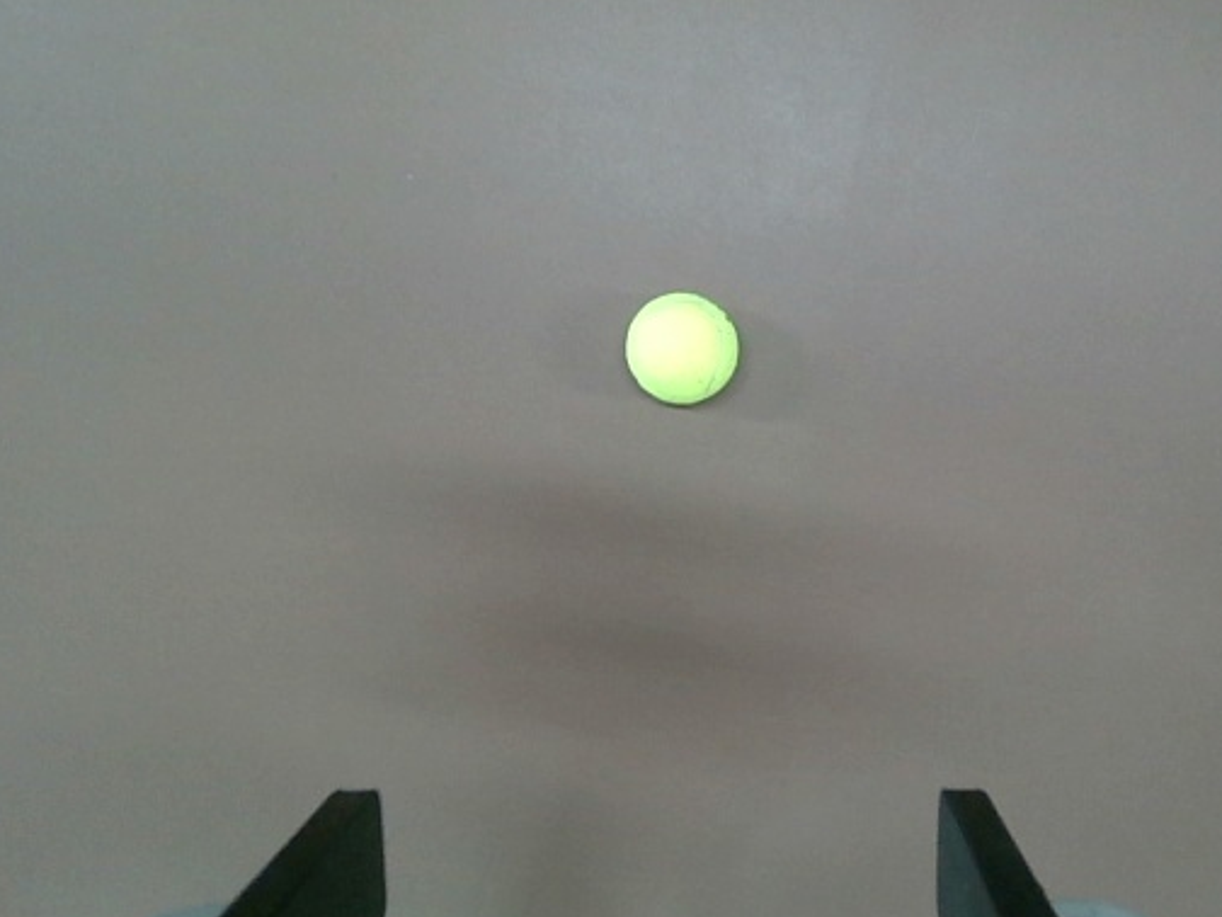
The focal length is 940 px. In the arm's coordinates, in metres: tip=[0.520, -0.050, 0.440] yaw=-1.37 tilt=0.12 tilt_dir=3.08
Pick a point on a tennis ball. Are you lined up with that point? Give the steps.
Tennis ball: at (680, 348)
Spot straight below the gripper: (726, 411)
Offset right in the picture ≈ -0.026 m
Offset up in the picture ≈ 0.043 m
Picture right, in the arm's axes = (cos(yaw), sin(yaw)) = (cos(-1.37), sin(-1.37)) = (0.199, -0.980)
Picture up, in the arm's axes = (-sin(yaw), cos(yaw)) = (0.980, 0.199)
Move = offset right * picture right + offset up * picture up = -0.026 * (0.199, -0.980) + 0.043 * (0.980, 0.199) = (0.037, 0.034) m
New position = tip + move = (0.520, -0.050) + (0.037, 0.034) = (0.557, -0.016) m
Distance to move = sqrt(0.037^2 + 0.034^2) = 0.050 m
Lined up (within 0.02 m)? 0.050 >= 0.02, so no
